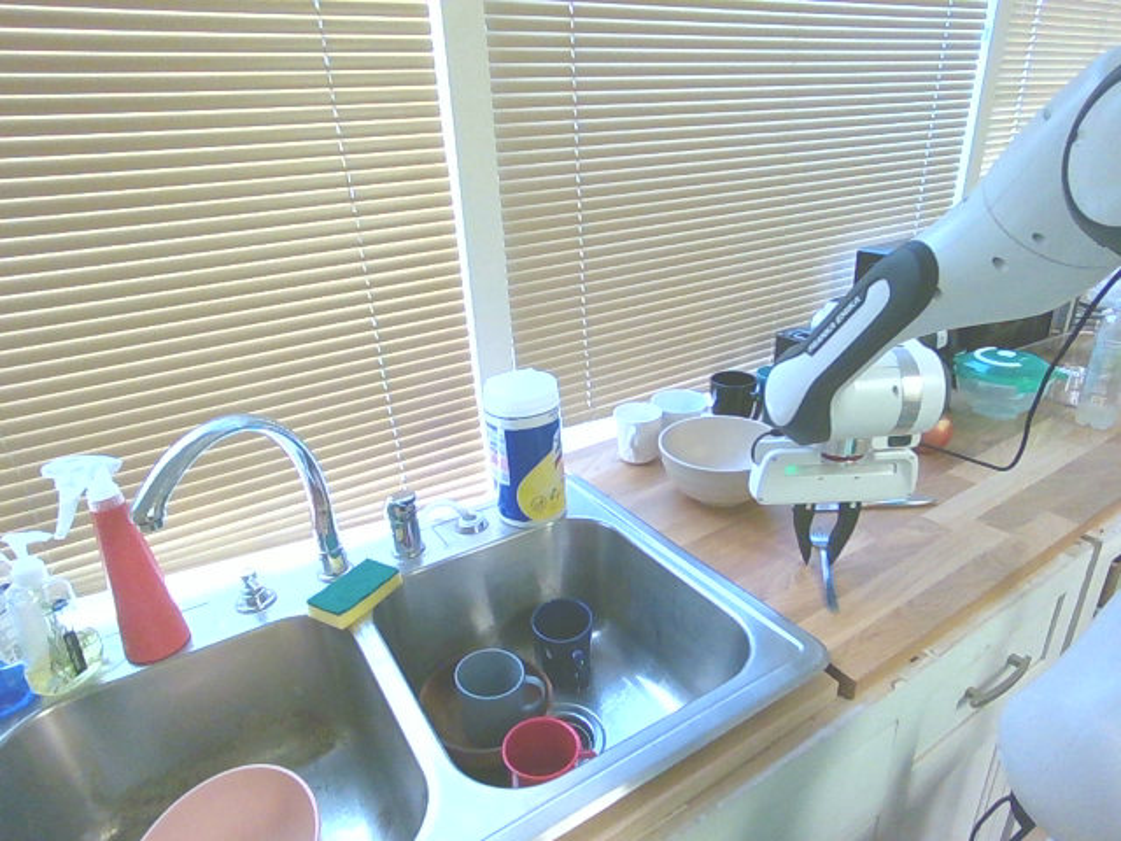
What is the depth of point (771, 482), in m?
0.836
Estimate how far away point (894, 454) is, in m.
0.815
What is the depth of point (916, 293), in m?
0.528
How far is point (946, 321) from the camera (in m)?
0.536
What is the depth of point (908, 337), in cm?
56.1
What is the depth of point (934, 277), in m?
0.521
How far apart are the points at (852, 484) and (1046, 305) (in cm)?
36.9
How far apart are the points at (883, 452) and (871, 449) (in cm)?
2.6
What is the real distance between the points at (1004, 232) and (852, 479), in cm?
41.5
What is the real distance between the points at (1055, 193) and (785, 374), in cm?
27.8
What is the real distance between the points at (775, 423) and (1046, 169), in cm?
32.3
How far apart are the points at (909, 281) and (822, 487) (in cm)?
36.7
